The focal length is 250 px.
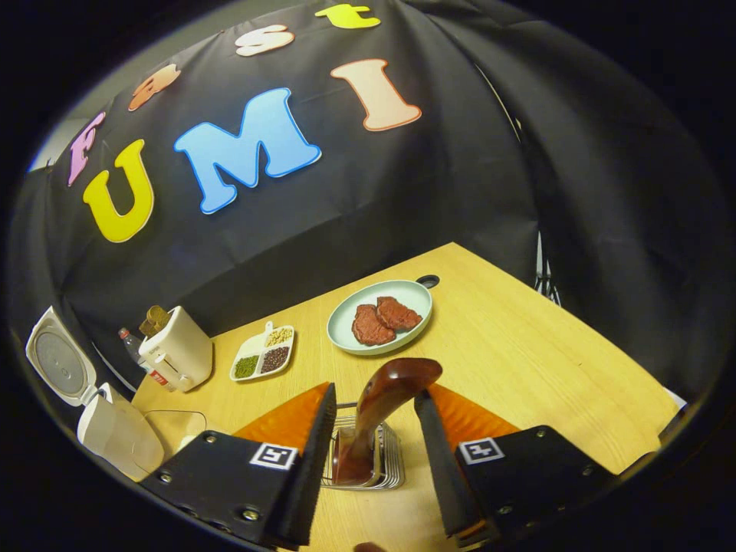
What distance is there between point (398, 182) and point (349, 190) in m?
0.12

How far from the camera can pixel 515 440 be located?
0.196 feet

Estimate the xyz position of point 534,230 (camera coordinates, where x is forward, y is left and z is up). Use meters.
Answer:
(0.600, -0.491, 0.155)

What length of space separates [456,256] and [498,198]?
24.4 cm

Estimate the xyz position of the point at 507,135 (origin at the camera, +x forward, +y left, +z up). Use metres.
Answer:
(0.498, -0.384, 0.446)

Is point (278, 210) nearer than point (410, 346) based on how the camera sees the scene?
No

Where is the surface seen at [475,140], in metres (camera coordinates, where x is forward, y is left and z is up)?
(0.515, -0.282, 0.406)

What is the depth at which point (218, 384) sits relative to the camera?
430mm

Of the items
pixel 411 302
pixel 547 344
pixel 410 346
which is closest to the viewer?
pixel 547 344

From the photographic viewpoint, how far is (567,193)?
0.43 m

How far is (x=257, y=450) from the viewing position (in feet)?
0.20

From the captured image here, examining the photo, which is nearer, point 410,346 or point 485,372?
point 485,372

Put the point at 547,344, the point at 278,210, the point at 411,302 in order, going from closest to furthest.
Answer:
the point at 547,344
the point at 411,302
the point at 278,210

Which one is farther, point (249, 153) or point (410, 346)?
point (249, 153)

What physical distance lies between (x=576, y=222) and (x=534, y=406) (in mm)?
541

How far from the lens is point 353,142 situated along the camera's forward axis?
0.52m

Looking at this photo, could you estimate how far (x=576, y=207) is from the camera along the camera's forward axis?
0.43 meters

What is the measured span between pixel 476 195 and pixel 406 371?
0.62 meters

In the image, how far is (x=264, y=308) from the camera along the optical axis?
25.43 inches

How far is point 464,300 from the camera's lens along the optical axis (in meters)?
0.39

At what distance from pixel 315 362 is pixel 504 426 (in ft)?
1.23

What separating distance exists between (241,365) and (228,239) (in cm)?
35.5

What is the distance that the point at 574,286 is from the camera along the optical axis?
1.714 feet
